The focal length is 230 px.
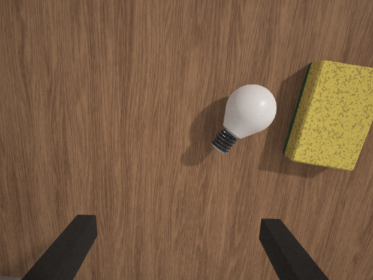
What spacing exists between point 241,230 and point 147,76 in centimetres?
25.1

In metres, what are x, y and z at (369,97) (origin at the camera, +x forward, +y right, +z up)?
(0.264, 0.198, 0.045)

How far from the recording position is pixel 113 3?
27.5 cm

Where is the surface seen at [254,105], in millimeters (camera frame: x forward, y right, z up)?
(245, 69, 35)

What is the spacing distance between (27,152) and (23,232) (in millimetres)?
135

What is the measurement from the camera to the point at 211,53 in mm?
285

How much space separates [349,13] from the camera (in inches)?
10.75

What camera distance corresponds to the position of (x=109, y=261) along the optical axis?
1.181 feet

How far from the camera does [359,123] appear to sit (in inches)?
10.64

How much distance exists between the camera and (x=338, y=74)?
0.259m

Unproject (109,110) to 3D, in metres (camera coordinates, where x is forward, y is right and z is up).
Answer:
(0.304, -0.101, 0.038)

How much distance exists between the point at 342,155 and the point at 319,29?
0.478 ft

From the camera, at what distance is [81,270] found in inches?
14.38

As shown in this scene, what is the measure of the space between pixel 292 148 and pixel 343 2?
0.168 metres

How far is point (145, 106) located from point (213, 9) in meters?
0.137

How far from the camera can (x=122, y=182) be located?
1.073ft

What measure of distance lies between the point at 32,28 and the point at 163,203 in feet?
0.912

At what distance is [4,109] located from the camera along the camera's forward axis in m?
0.306
